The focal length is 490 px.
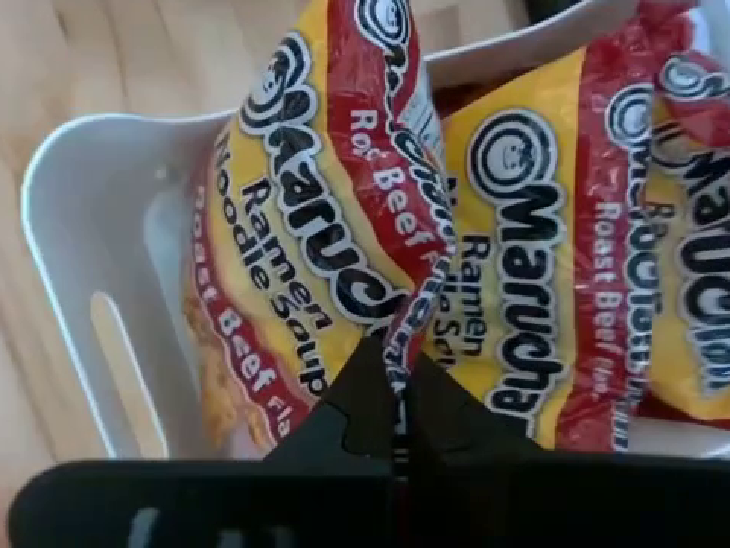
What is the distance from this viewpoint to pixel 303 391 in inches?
4.47

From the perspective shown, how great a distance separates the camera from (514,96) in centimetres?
12.6

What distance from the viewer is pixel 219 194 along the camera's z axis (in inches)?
4.69

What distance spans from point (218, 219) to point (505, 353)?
0.266 feet

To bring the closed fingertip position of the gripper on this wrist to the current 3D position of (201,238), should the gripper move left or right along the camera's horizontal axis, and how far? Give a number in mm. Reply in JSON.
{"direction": "left", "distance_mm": 47}

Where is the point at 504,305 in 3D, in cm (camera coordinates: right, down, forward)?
(3.6, 0.8, 12.9)

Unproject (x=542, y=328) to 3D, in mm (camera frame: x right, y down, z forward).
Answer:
(44, 14, 126)

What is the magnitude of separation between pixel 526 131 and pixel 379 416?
0.086 meters

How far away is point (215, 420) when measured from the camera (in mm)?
137

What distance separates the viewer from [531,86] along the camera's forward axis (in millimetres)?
124

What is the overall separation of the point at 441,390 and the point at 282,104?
0.067 metres

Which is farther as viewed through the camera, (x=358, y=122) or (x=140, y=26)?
(x=140, y=26)

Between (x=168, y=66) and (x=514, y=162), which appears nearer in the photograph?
(x=514, y=162)

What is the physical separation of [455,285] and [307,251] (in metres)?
0.045

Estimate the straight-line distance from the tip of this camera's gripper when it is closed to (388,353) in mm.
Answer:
16

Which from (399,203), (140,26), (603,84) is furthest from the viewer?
(140,26)

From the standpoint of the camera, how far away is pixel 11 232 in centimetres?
18.1

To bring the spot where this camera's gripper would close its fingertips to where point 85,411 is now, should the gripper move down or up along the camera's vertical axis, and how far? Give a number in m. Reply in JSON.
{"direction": "down", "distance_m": 0.037}

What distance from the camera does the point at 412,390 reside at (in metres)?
0.079

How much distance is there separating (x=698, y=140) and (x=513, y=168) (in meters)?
0.047

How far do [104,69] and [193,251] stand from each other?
4.17 inches

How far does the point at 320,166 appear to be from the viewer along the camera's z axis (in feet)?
0.334

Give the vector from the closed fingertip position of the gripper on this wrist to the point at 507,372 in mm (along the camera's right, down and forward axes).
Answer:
(33, 6, 19)

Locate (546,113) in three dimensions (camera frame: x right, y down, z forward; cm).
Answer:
(4.4, -3.9, 12.2)

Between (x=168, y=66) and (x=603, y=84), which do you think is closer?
(x=603, y=84)

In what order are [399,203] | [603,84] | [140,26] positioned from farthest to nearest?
1. [140,26]
2. [603,84]
3. [399,203]

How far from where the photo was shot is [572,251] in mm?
122
